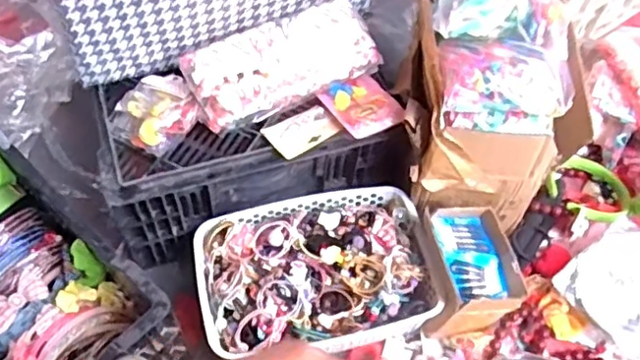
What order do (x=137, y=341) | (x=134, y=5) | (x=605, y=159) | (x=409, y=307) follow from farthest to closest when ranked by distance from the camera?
(x=605, y=159)
(x=409, y=307)
(x=134, y=5)
(x=137, y=341)

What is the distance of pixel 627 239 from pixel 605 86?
0.288 m

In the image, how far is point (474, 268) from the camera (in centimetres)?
78.3

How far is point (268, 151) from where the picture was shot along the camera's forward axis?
767 millimetres

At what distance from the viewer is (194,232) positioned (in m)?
0.803

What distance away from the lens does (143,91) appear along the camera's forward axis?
2.538 feet

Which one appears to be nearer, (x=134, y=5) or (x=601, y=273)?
(x=134, y=5)

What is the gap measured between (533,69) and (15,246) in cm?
63.1

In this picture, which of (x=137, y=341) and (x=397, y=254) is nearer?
(x=137, y=341)

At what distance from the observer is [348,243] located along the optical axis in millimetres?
802

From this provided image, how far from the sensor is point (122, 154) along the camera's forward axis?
2.538ft

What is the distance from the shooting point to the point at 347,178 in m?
0.867

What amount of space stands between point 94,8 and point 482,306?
55.5 centimetres

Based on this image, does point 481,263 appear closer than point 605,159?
Yes

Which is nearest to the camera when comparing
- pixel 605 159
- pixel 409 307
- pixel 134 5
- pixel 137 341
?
pixel 137 341

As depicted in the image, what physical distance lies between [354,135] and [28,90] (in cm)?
56.1

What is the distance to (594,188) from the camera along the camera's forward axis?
38.57 inches

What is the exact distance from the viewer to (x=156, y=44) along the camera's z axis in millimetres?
771

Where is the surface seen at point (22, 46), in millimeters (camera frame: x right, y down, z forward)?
(-506, -226, 1044)

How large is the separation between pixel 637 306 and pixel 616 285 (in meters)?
0.040

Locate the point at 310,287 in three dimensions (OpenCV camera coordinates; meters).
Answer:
(-0.012, 0.131, 0.758)

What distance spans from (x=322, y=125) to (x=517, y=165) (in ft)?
0.784

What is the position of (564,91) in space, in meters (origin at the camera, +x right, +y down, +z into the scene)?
(0.276, -0.099, 0.722)
